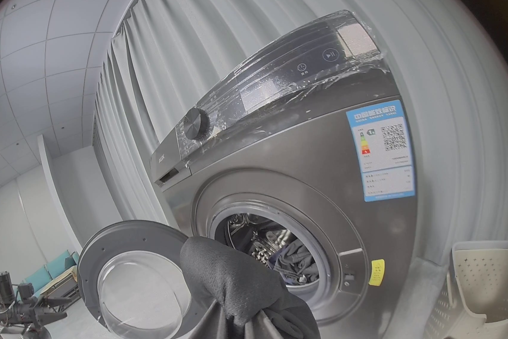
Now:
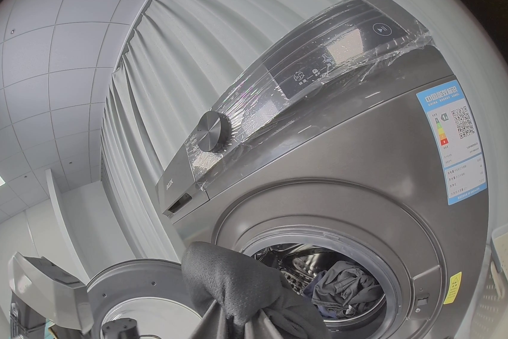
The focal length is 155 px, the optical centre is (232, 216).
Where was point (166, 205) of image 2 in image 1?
[158, 175]
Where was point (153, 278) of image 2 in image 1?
[144, 235]
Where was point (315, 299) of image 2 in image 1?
[277, 266]
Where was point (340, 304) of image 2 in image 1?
[296, 273]
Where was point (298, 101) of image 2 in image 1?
[253, 112]
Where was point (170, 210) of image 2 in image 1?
[160, 180]
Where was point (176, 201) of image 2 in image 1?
[166, 173]
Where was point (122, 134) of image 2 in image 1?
[118, 101]
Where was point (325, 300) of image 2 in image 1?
[285, 268]
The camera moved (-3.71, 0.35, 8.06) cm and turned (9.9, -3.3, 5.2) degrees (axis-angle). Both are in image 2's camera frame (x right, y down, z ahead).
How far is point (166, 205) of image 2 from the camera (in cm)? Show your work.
Same point in image 1: (158, 175)
Lens distortion: too large to triangulate
Estimated depth ≈ 37.9 cm
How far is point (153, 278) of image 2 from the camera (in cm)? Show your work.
Same point in image 1: (144, 235)
Lens distortion: too large to triangulate
Estimated depth ≈ 31.3 cm
